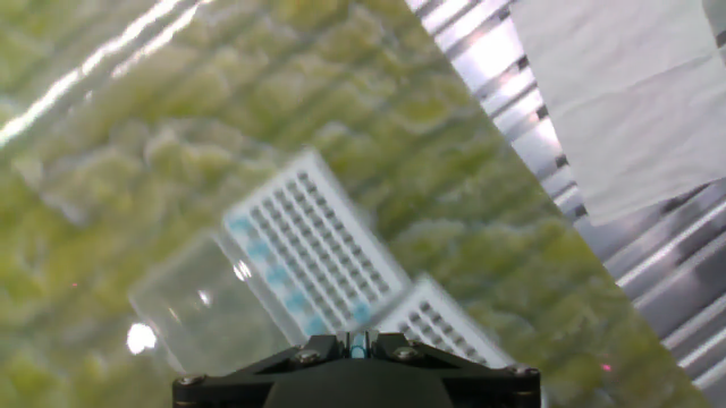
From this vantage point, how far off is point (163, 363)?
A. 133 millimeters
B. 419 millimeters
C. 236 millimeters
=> B
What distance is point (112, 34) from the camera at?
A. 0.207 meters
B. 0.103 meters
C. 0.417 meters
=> C
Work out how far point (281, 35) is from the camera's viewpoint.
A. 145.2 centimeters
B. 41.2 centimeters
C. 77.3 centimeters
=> B
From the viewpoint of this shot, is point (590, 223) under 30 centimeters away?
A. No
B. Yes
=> A
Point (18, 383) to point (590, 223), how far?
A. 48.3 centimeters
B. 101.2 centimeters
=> A
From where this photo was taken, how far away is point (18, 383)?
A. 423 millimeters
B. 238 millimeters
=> A
